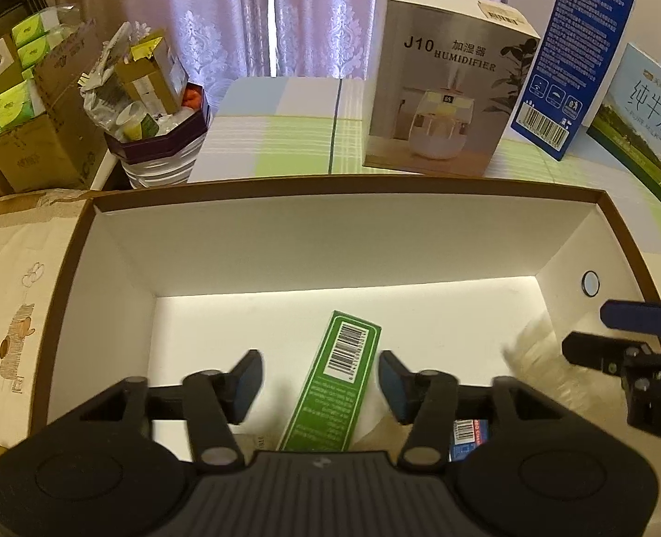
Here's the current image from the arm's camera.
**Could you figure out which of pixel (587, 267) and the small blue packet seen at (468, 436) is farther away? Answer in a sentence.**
Ranking pixel (587, 267) and the small blue packet seen at (468, 436) by depth, the farther comes out as pixel (587, 267).

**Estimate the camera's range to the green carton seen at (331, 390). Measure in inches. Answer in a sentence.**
The green carton seen at (331, 390) is at a depth of 6.2 in.

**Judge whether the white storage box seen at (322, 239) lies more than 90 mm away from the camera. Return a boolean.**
true

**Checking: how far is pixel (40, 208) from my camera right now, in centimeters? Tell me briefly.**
From the lens, pixel (40, 208) is about 64.4 cm away.

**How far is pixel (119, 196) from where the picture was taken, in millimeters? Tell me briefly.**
From the lens, pixel (119, 196) is about 157 mm away.

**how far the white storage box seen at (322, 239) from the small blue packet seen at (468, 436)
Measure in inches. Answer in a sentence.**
The white storage box seen at (322, 239) and the small blue packet seen at (468, 436) sit about 5.8 in from each other.

